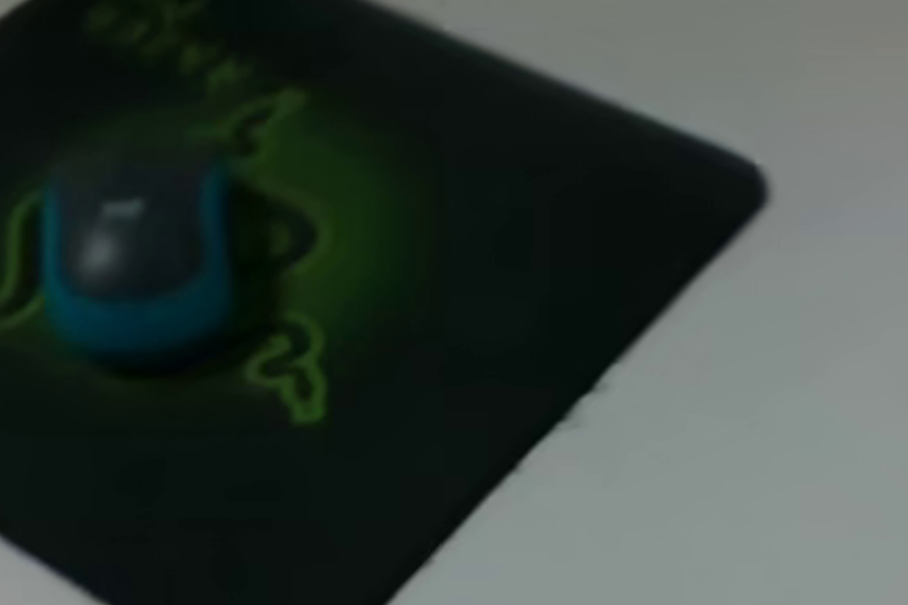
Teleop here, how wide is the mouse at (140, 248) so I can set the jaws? I'd say 5.5 cm.
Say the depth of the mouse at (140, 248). Maybe 49.2 cm.
